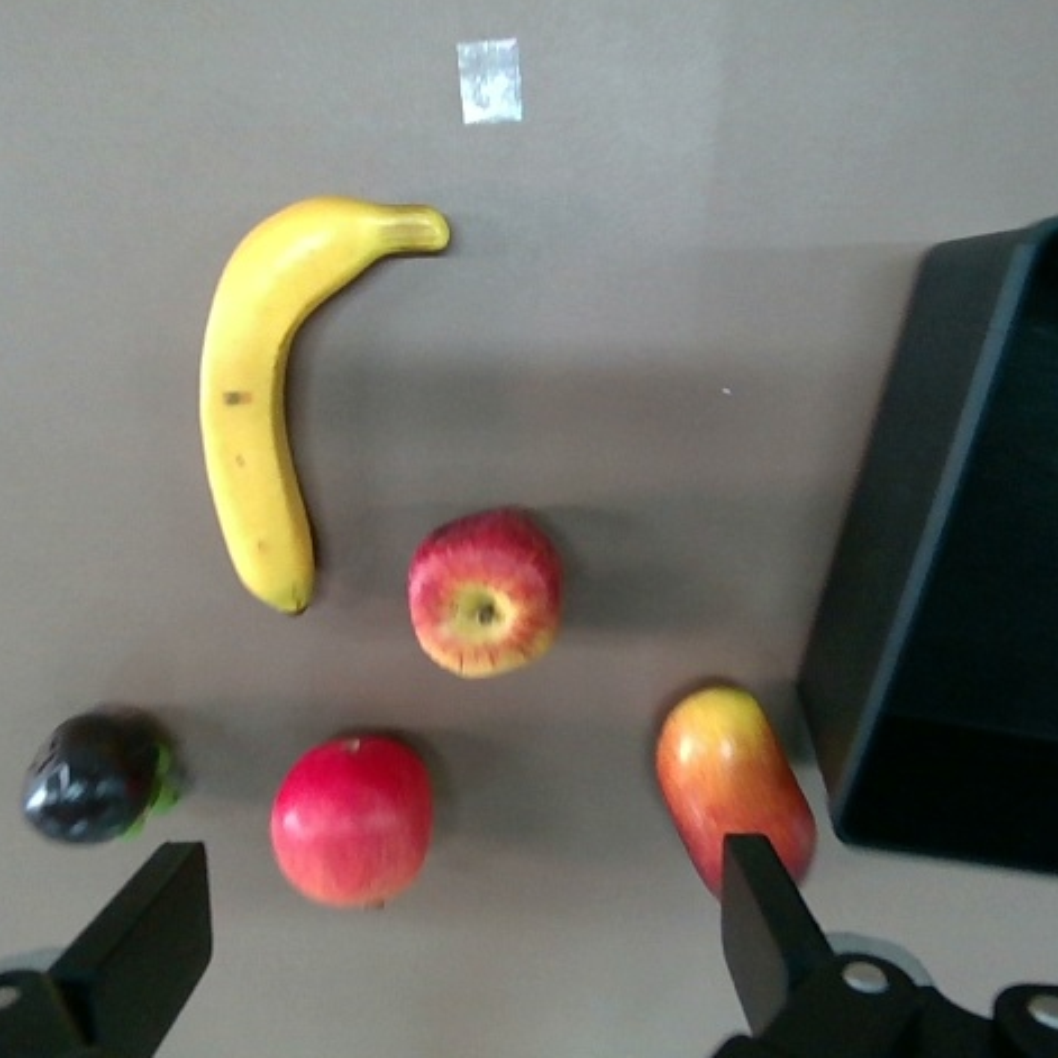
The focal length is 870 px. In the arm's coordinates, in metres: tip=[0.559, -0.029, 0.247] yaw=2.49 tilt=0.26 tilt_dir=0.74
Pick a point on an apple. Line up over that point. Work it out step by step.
Apple: pixel (486, 573)
Spot straight below the gripper: (527, 479)
Offset right in the picture ≈ -0.015 m
Offset up in the picture ≈ -0.024 m
Picture right, in the arm's axes = (cos(yaw), sin(yaw)) = (cos(2.49), sin(2.49)) = (-0.795, 0.606)
Picture up, in the arm's axes = (-sin(yaw), cos(yaw)) = (-0.606, -0.795)
Move = offset right · picture right + offset up · picture up = -0.015 · (-0.795, 0.606) + (-0.024) · (-0.606, -0.795) = (0.026, 0.010) m
Target = tip + move = (0.559, -0.029) + (0.026, 0.010) = (0.585, -0.019) m
Distance to move = √(0.026² + 0.010²) = 0.028 m
Lined up before moving (within 0.02 m)? 0.028 ≥ 0.02, so no
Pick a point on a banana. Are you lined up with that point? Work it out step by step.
Banana: pixel (311, 248)
Spot straight below the gripper: (527, 479)
Offset right in the picture ≈ -0.082 m
Offset up in the picture ≈ 0.105 m
Picture right, in the arm's axes = (cos(yaw), sin(yaw)) = (cos(2.49), sin(2.49)) = (-0.795, 0.606)
Picture up, in the arm's axes = (-sin(yaw), cos(yaw)) = (-0.606, -0.795)
Move = offset right · picture right + offset up · picture up = -0.082 · (-0.795, 0.606) + 0.105 · (-0.606, -0.795) = (0.002, -0.133) m
Target = tip + move = (0.559, -0.029) + (0.002, -0.133) = (0.561, -0.162) m
Distance to move = √(0.002² + (-0.133)²) = 0.133 m
Lined up (within 0.02 m)? 0.133 ≥ 0.02, so no
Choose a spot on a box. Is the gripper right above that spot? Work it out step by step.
Box: pixel (1020, 670)
Spot straight below the gripper: (527, 479)
Offset right in the picture ≈ 0.241 m
Offset up in the picture ≈ -0.098 m
Picture right, in the arm's axes = (cos(yaw), sin(yaw)) = (cos(2.49), sin(2.49)) = (-0.795, 0.606)
Picture up, in the arm's axes = (-sin(yaw), cos(yaw)) = (-0.606, -0.795)
Move = offset right · picture right + offset up · picture up = 0.241 · (-0.795, 0.606) + (-0.098) · (-0.606, -0.795) = (-0.132, 0.224) m
Target = tip + move = (0.559, -0.029) + (-0.132, 0.224) = (0.427, 0.195) m
Distance to move = √((-0.132)² + 0.224²) = 0.260 m
Lined up (within 0.02 m)? 0.260 ≥ 0.02, so no
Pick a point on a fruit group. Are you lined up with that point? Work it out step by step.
Fruit group: pixel (722, 764)
Spot straight below the gripper: (527, 479)
Offset right in the picture ≈ 0.088 m
Offset up in the picture ≈ -0.119 m
Picture right, in the arm's axes = (cos(yaw), sin(yaw)) = (cos(2.49), sin(2.49)) = (-0.795, 0.606)
Picture up, in the arm's axes = (-sin(yaw), cos(yaw)) = (-0.606, -0.795)
Move = offset right · picture right + offset up · picture up = 0.088 · (-0.795, 0.606) + (-0.119) · (-0.606, -0.795) = (0.002, 0.148) m
Target = tip + move = (0.559, -0.029) + (0.002, 0.148) = (0.561, 0.119) m
Distance to move = √(0.002² + 0.148²) = 0.148 m
Lined up (within 0.02 m)? 0.148 ≥ 0.02, so no
